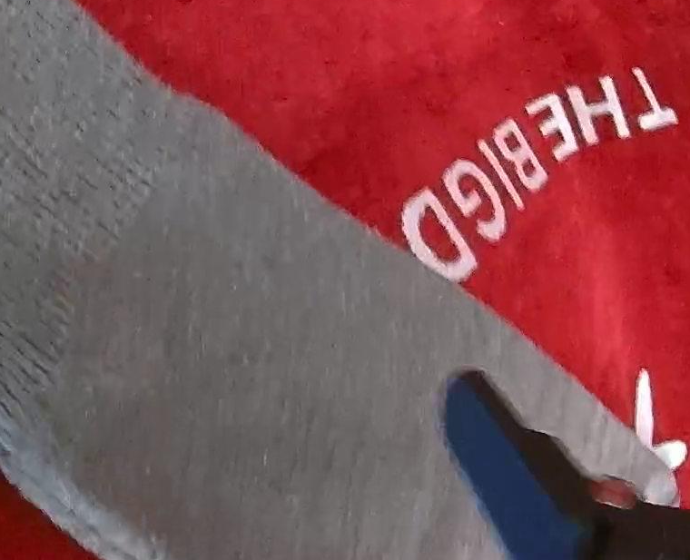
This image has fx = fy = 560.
the spot at pixel [64, 517] observed depth:
9.6 centimeters
measured distance the spot at pixel [64, 517] to the spot at pixel [624, 335]:
31.0 centimeters
deeper object, the spot at pixel [141, 280] vs the spot at pixel [678, 359]:
The spot at pixel [678, 359]
